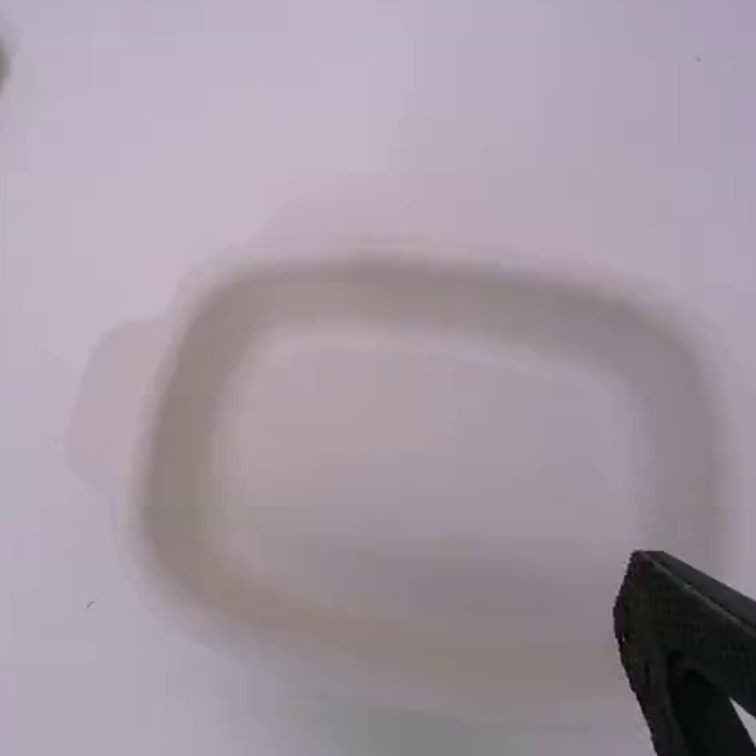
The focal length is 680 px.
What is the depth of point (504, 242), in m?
0.28
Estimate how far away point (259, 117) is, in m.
0.33
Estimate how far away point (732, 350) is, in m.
0.25
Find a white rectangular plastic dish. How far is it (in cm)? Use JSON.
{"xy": [414, 452], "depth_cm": 25.5}
